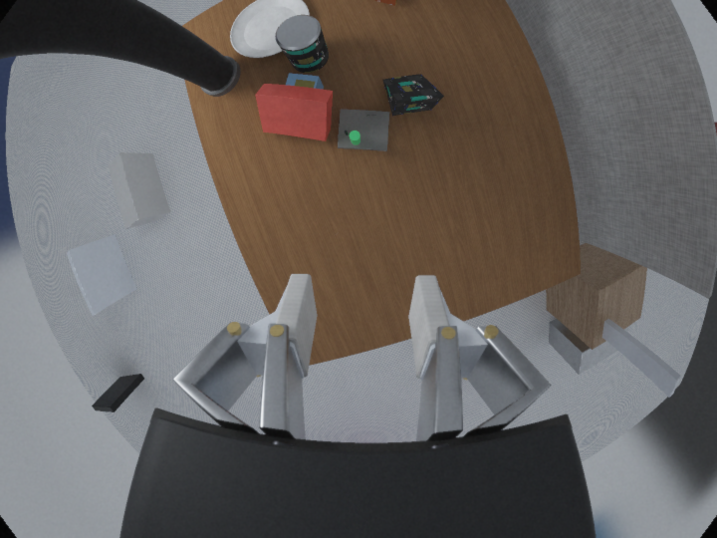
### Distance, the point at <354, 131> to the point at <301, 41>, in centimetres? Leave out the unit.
17.5

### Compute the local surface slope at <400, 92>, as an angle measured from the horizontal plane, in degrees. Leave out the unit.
49

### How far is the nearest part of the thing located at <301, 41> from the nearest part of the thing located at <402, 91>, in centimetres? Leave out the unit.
11.1

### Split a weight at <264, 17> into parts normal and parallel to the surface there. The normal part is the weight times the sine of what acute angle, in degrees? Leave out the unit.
90

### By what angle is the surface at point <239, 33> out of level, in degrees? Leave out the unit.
27

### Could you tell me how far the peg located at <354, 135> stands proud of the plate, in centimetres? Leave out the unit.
5.1

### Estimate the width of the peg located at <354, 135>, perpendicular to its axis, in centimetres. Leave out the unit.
1.7

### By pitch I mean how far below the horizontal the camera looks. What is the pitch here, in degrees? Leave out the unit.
72

